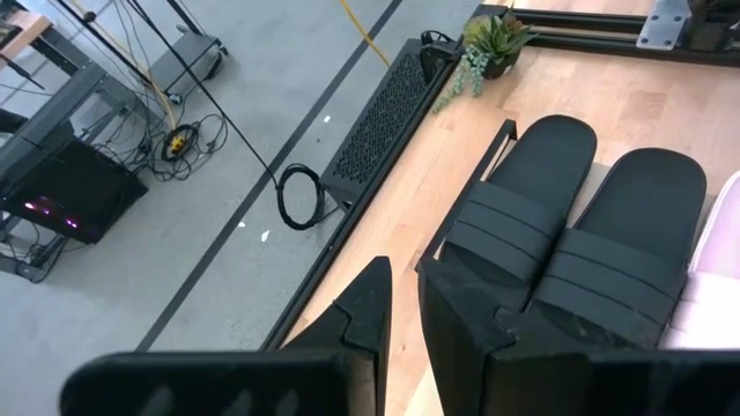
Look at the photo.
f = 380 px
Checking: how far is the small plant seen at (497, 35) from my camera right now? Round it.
61 centimeters
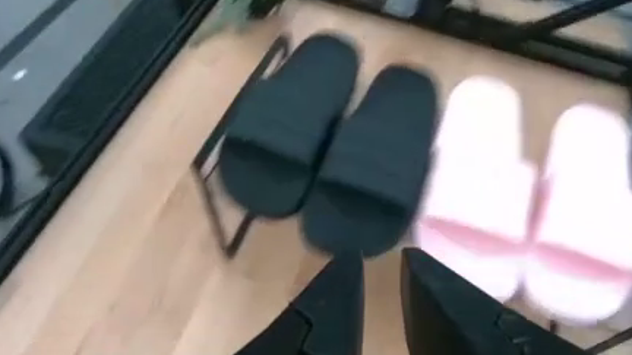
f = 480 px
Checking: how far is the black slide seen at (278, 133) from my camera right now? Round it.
42 centimeters
